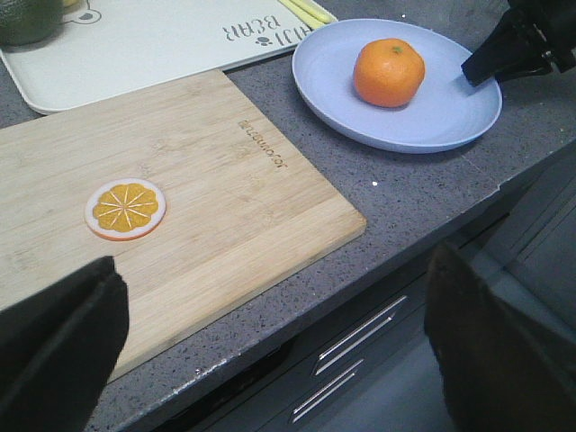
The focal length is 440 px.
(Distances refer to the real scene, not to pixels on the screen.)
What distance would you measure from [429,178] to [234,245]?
0.674 ft

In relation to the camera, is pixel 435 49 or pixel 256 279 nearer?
pixel 256 279

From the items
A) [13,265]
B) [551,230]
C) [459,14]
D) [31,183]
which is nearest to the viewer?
[13,265]

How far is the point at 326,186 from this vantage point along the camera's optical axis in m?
0.38

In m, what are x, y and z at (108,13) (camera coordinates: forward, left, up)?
(0.537, 0.218, 0.220)

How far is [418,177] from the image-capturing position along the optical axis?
1.383ft

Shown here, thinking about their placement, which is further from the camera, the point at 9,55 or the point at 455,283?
the point at 9,55

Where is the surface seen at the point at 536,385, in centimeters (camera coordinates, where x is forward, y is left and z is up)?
(6.9, -3.8, -2.9)

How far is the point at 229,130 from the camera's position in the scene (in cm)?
41.1

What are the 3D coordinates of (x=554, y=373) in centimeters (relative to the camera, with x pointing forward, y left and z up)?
(6.6, -3.9, -2.6)

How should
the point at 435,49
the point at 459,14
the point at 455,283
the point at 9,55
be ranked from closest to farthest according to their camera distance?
the point at 455,283 → the point at 9,55 → the point at 435,49 → the point at 459,14

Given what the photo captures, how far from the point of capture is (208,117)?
0.42 meters

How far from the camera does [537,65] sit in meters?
0.47

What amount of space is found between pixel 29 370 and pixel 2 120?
0.41 metres

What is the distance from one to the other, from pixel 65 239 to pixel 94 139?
0.344ft

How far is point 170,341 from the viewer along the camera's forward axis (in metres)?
0.28

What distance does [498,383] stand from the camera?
7.7 cm

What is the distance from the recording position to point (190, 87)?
445 mm

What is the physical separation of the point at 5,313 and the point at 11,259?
0.27 metres

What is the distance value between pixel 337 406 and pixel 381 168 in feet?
2.66

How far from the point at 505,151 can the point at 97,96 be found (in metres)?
0.42

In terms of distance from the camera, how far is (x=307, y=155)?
0.42m
